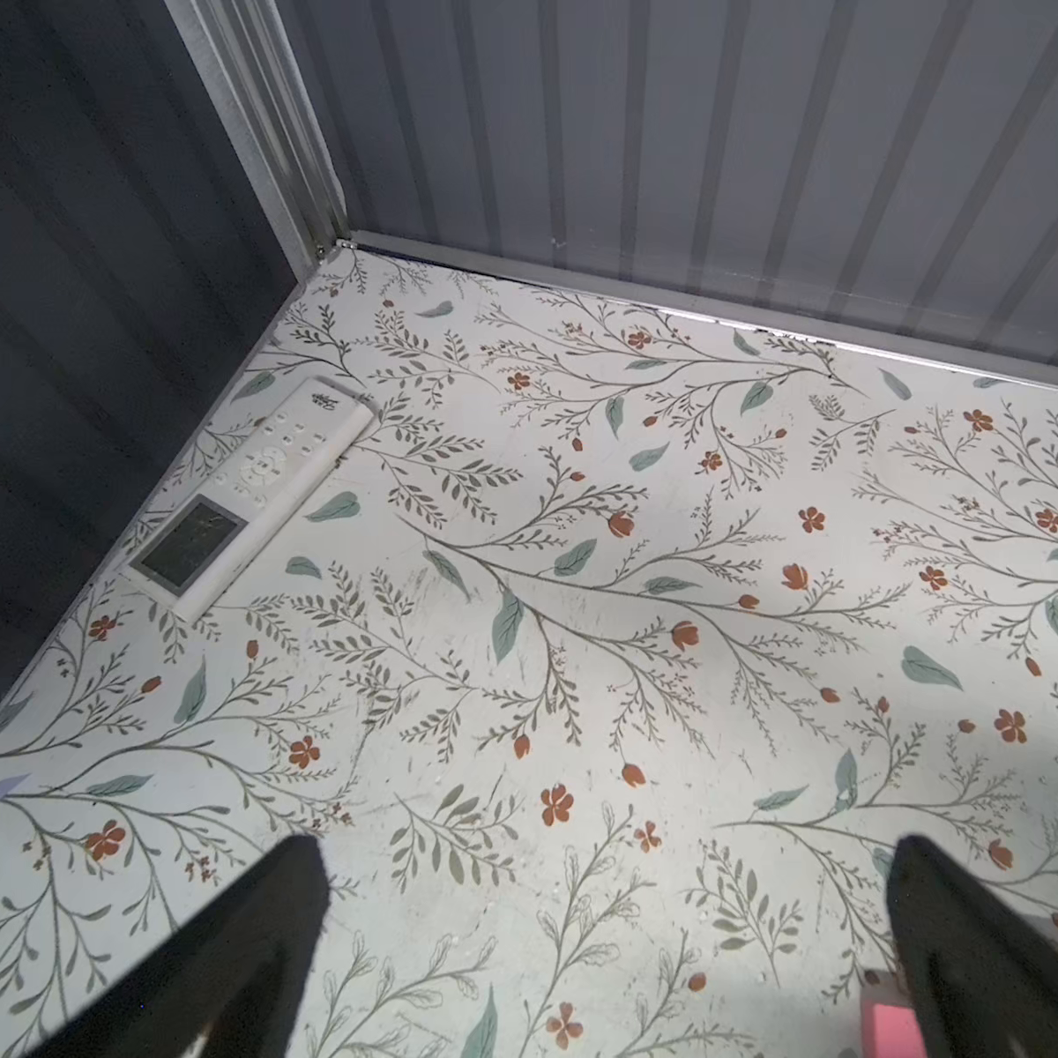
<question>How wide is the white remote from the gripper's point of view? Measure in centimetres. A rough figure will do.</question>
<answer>5 cm</answer>
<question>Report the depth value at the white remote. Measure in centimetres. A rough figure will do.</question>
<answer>33 cm</answer>
